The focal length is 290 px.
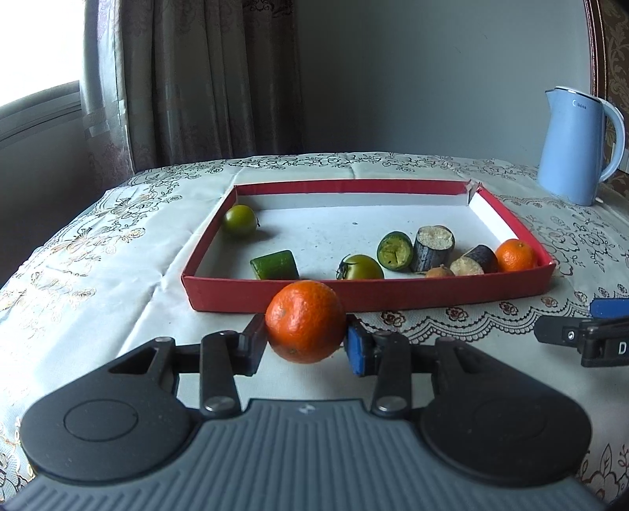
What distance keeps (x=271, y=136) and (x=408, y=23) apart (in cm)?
74.8

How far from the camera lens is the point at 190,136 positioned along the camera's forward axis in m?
0.726

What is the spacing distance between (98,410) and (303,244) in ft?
0.809

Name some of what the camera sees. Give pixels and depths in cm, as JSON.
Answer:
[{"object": "orange tangerine", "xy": [306, 320], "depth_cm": 12.8}, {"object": "red tray", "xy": [393, 293], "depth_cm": 19.4}]

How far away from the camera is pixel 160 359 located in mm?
79

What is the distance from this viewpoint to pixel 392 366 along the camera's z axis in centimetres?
7.9

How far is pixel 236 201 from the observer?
0.346 m

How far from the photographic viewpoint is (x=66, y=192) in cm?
58.1

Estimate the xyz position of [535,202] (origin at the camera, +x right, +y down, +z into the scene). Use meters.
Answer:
(0.390, -0.078, 0.382)

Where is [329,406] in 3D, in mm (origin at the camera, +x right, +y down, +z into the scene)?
(5, 36, 60)

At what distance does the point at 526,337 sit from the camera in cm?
16.9

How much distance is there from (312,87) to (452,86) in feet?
1.954

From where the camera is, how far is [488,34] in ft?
2.296

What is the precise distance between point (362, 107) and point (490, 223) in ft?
3.177

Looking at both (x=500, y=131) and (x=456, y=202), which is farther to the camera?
(x=500, y=131)

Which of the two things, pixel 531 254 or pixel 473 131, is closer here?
pixel 531 254

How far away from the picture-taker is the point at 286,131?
122.2 centimetres

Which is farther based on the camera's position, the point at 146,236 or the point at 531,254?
the point at 146,236
